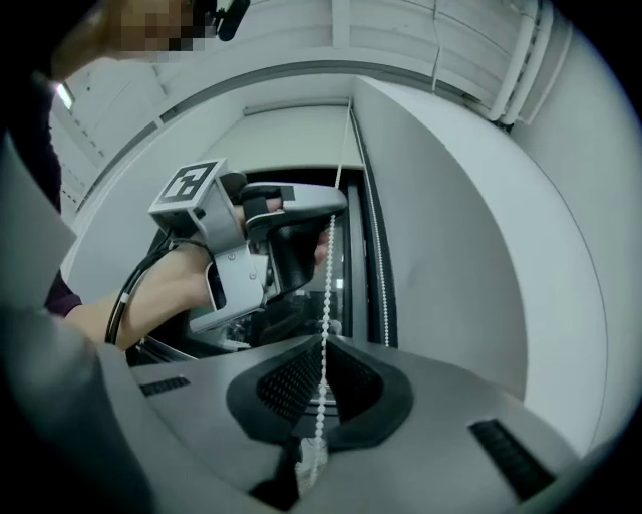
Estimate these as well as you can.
Tell me whether the point at (423, 132) is closer to the camera than the point at (319, 206). Answer yes or no. Answer: no
what depth is the point at (237, 190) at
Use a full sentence. Answer: The point at (237, 190) has a depth from the camera of 12.9 cm.
I'd like the distance from the camera to the point at (191, 228). Use a full sentence. Answer: Looking through the camera, the point at (191, 228) is about 11.8 cm away.
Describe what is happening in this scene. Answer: A person's hand is holding a handheld device by a window with a beaded blind chain hanging beside it. The view is a wide fisheye shot, with grey gripper parts in the foreground and white walls and a white ceiling around the window.
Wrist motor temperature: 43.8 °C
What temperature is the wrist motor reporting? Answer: 43.8 °C
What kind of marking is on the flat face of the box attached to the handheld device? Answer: A black-and-white square marker pattern
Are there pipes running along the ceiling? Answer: Yes, white ones at the upper right
Distance of the point at (281, 140) from the lens? Use a full sentence. Answer: Relative to the camera, the point at (281, 140) sits at a depth of 56.4 cm.
